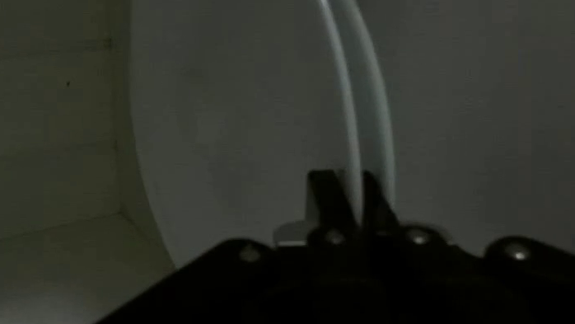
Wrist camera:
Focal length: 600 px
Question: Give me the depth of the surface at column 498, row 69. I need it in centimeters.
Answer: 15.6 cm

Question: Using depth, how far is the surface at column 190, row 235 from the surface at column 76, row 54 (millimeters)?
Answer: 140 mm

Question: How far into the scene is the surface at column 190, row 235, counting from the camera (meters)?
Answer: 0.271 m

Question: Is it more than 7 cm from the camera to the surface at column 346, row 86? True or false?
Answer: true

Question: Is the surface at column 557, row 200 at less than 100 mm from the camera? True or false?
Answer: false

